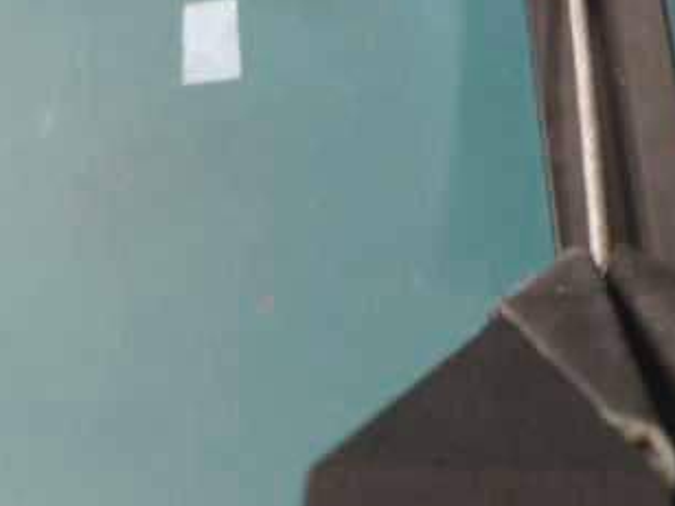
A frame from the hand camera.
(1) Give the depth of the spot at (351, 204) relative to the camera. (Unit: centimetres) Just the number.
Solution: 23.8
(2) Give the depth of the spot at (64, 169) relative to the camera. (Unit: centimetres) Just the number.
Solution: 25.6
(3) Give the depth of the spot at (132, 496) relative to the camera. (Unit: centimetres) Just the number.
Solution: 22.4
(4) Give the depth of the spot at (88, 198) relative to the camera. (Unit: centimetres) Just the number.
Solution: 25.2
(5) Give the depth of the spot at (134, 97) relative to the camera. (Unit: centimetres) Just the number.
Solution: 26.0
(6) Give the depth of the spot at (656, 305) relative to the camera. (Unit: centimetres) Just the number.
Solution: 12.6
